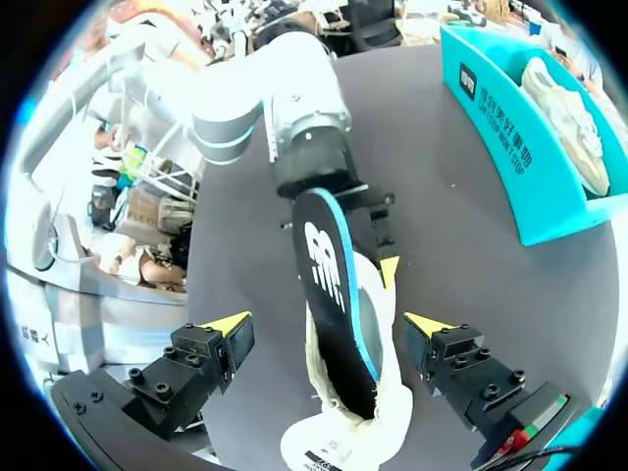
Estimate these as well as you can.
The spot at pixel (355,147) sits 32.0 centimeters from the camera.
The camera sees the spot at pixel (253,202) at a depth of 37.3 centimeters.
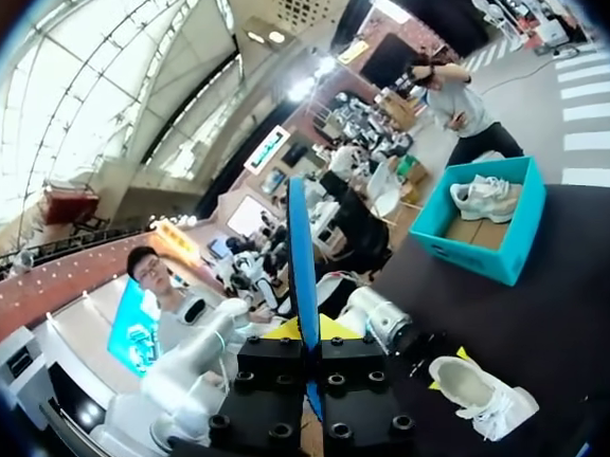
The spot at pixel (466,120) sits 112.7 centimeters from the camera.
The camera sees the spot at pixel (355,279) at a depth of 157.1 centimeters.
